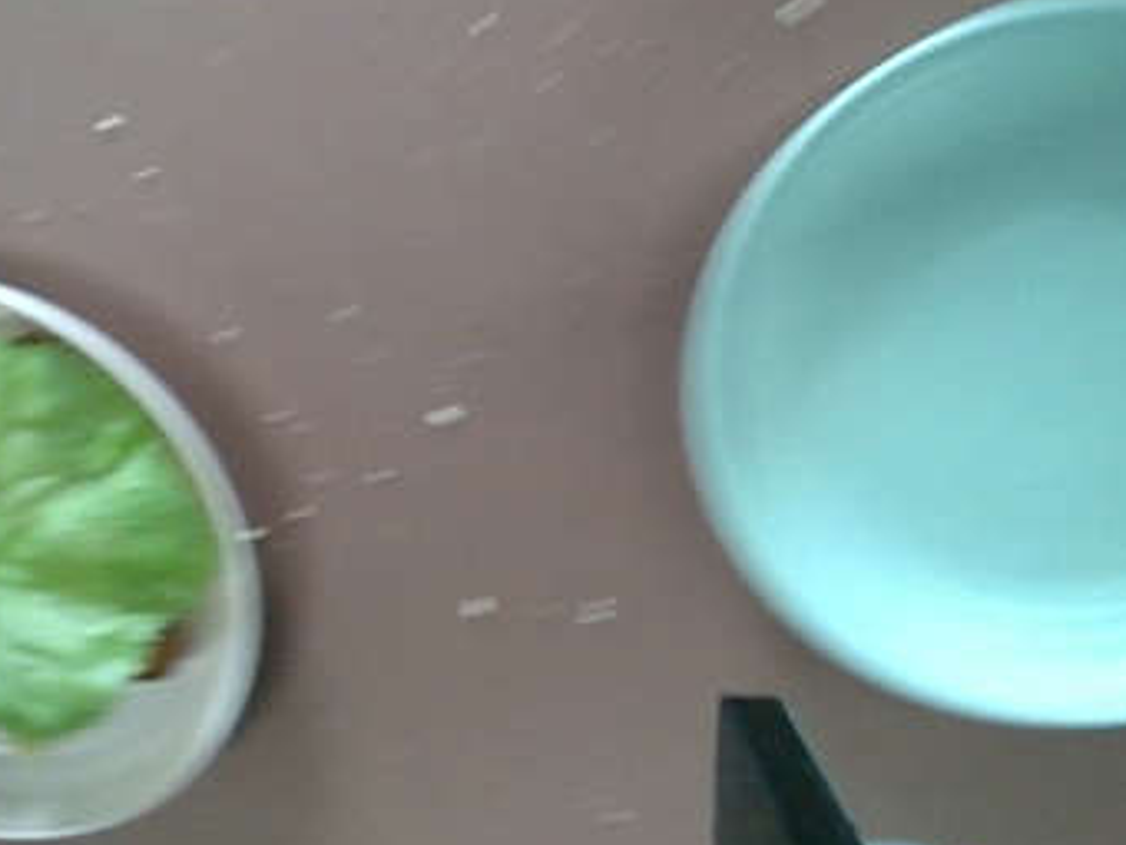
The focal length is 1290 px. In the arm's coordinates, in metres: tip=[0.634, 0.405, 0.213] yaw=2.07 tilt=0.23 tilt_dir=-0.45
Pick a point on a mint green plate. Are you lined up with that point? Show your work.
Mint green plate: at (1087, 359)
Where the gripper would land: (533, 284)
Offset right in the image ≈ 0.150 m
Offset up in the image ≈ -0.015 m
Image right, in the arm's axes = (cos(yaw), sin(yaw)) = (cos(2.07), sin(2.07)) = (-0.479, 0.878)
Image up, in the arm's axes = (-sin(yaw), cos(yaw)) = (-0.878, -0.479)
Move = offset right · image right + offset up · image up = 0.150 · (-0.479, 0.878) + (-0.015) · (-0.878, -0.479) = (-0.059, 0.139) m
Target = tip + move = (0.634, 0.405) + (-0.059, 0.139) = (0.575, 0.544) m
Length of the move = √((-0.059)² + 0.139²) = 0.151 m
Lined up (within 0.02 m)? 0.151 ≥ 0.02, so no
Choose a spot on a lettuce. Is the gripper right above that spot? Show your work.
Lettuce: at (1, 535)
Where the gripper would land: (533, 284)
Offset right in the image ≈ -0.164 m
Offset up in the image ≈ -0.083 m
Image right, in the arm's axes = (cos(yaw), sin(yaw)) = (cos(2.07), sin(2.07)) = (-0.479, 0.878)
Image up, in the arm's axes = (-sin(yaw), cos(yaw)) = (-0.878, -0.479)
Move = offset right · image right + offset up · image up = -0.164 · (-0.479, 0.878) + (-0.083) · (-0.878, -0.479) = (0.151, -0.104) m
Target = tip + move = (0.634, 0.405) + (0.151, -0.104) = (0.785, 0.301) m
Length of the move = √(0.151² + (-0.104)²) = 0.183 m
Lined up (within 0.02 m)? 0.183 ≥ 0.02, so no
